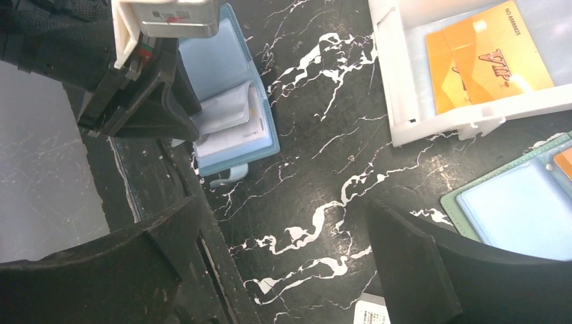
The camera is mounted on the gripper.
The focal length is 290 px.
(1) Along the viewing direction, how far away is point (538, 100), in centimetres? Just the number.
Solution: 16.2
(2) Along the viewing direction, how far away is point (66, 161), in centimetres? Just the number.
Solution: 43.5
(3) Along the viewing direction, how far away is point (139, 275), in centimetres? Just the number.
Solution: 8.7
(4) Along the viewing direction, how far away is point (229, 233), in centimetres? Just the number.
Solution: 31.9
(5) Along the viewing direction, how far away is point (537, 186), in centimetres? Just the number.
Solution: 21.6
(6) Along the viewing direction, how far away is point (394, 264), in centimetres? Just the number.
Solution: 11.0
